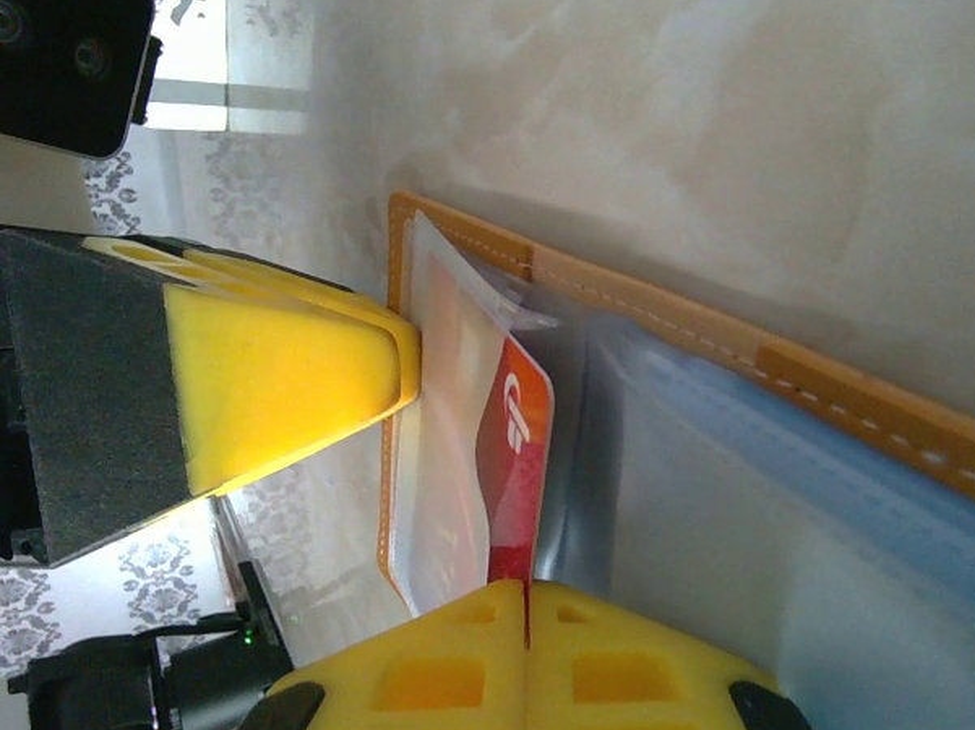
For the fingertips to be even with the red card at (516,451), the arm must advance 0.5 inches.
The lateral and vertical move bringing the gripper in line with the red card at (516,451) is 0.0 inches to the left and 0.8 inches up.
